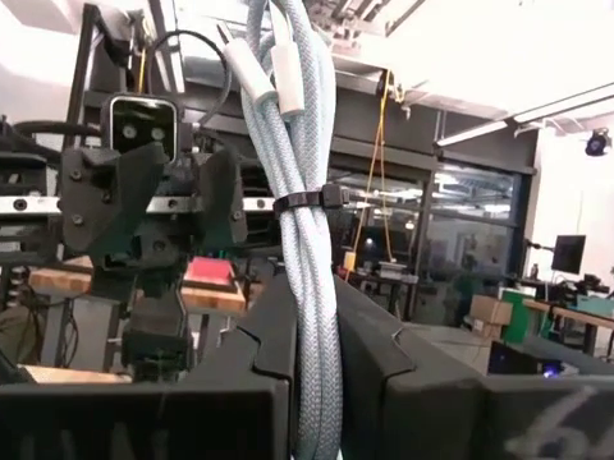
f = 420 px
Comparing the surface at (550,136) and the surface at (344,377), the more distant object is the surface at (550,136).
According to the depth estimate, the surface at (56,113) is 354.2 cm from the camera.
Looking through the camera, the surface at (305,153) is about 10.0 cm away.
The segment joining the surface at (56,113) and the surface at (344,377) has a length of 428.0 cm.
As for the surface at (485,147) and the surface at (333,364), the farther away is the surface at (485,147).
